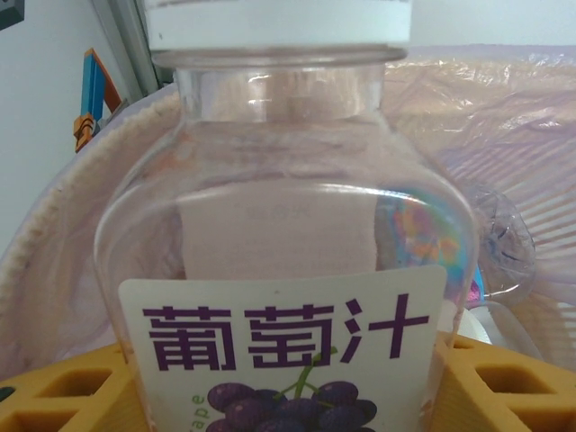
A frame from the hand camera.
Q1. So how far is point (x=465, y=352) from point (x=289, y=66) in cm?
A1. 6.9

Q2. need distance point (x=170, y=206) to point (x=444, y=355)
Give it in cm.
A2. 5.9

Q3. what depth is point (x=444, y=355) at
Give it in cm.
A3. 6.8

Q4. what is distance of point (x=289, y=66) to the camera
Give it in cm.
A4. 6.4

Q5. Distance of point (x=374, y=381) from the lens in cm?
A5. 6.6

